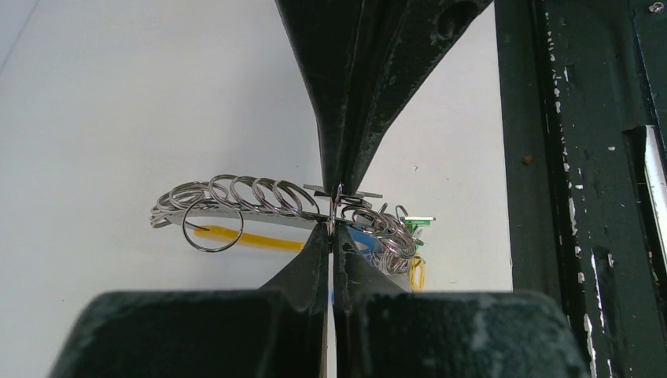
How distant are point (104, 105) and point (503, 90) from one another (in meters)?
0.456

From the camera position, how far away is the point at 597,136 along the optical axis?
25.3cm

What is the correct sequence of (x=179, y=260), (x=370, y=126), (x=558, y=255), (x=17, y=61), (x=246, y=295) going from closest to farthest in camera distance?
(x=246, y=295) → (x=370, y=126) → (x=558, y=255) → (x=179, y=260) → (x=17, y=61)

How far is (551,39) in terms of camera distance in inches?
11.41

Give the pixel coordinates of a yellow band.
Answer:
(251,239)

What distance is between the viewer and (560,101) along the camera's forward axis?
0.886 ft

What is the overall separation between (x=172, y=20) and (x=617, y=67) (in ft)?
1.609

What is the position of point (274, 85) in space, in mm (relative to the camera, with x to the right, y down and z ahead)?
(-65, -112, 356)

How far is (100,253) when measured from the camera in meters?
0.340

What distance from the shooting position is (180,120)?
37.5 cm

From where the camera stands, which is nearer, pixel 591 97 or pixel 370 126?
pixel 370 126

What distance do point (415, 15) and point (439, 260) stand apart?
21.3 cm

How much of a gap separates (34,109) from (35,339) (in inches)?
12.06

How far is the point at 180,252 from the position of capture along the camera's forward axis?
1.035 ft

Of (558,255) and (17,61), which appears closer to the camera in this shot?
(558,255)

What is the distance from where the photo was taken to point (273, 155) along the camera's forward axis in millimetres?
326

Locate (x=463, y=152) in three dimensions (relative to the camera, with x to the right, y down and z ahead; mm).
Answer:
(105, -32, 278)

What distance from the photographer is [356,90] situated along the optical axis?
0.087 m

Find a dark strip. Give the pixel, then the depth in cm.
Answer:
(582, 157), 25.1 cm
